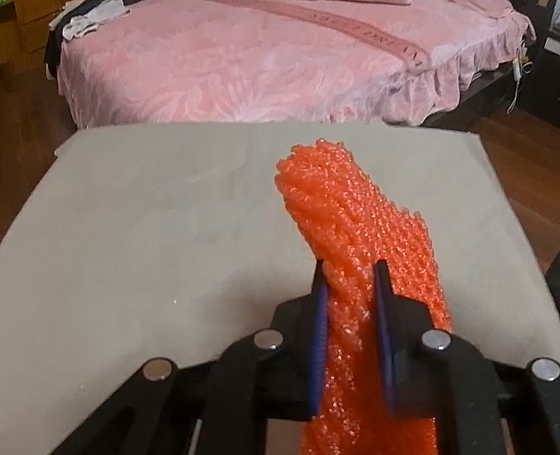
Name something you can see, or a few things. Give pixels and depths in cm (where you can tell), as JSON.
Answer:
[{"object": "grey table", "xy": [143, 223], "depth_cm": 34.7}, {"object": "orange foam net", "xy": [366, 281]}]

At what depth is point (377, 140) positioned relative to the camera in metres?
0.43

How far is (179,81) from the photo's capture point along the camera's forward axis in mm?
664

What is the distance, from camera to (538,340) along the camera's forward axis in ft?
0.76

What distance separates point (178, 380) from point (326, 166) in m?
0.09

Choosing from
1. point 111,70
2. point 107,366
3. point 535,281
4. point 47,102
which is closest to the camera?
point 107,366

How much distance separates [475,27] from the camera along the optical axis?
41.84 inches

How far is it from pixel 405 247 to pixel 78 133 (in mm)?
515

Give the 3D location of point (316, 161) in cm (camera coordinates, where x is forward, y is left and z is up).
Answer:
(13.4, -1.4, 2.5)

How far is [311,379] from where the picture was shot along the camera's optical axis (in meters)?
0.07

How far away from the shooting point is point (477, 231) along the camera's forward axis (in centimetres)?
32.0

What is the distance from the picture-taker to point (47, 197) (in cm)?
37.9

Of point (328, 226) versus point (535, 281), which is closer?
point (328, 226)

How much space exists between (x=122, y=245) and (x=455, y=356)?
1.059 ft

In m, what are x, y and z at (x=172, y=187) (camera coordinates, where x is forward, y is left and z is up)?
(0.384, 0.119, 0.041)

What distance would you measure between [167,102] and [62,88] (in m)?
1.16

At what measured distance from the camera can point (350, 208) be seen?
0.409ft

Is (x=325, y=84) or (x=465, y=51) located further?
(x=465, y=51)
